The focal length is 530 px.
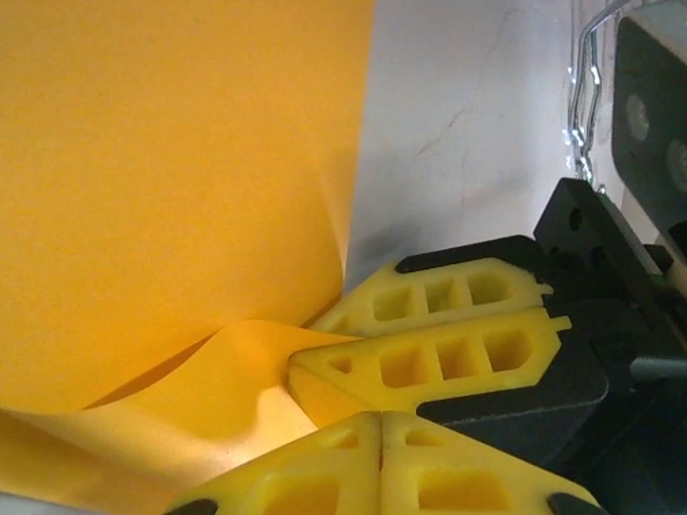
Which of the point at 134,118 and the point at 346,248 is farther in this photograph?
the point at 346,248

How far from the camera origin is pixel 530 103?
0.251m

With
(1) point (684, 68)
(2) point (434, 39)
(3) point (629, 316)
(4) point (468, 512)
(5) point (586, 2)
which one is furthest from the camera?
(5) point (586, 2)

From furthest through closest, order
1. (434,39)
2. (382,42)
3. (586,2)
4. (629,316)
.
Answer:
(586,2)
(434,39)
(382,42)
(629,316)

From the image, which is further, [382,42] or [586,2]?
[586,2]

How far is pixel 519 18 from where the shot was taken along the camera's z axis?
8.55 inches

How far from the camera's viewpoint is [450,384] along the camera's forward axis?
113 millimetres

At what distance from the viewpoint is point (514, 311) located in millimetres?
124

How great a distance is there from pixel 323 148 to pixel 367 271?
0.147 ft

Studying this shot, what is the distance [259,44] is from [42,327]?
0.213 feet

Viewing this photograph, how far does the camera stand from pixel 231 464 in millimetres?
116

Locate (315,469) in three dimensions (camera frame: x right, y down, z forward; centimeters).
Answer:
(-0.4, 2.8, 7.2)

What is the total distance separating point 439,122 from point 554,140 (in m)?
0.153

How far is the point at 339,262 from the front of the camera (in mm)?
146

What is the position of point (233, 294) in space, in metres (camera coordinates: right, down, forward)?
(-0.023, 0.008, 0.116)

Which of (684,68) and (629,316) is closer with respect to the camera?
(684,68)

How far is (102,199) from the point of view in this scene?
8.7cm

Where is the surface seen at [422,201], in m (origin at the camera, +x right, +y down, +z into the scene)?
(0.027, -0.019, 0.179)

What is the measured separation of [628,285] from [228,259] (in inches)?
3.71

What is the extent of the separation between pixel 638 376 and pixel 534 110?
0.182m

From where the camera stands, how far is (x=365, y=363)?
121 millimetres

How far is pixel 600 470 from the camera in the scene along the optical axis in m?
0.129

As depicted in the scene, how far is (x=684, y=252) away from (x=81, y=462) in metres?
0.120
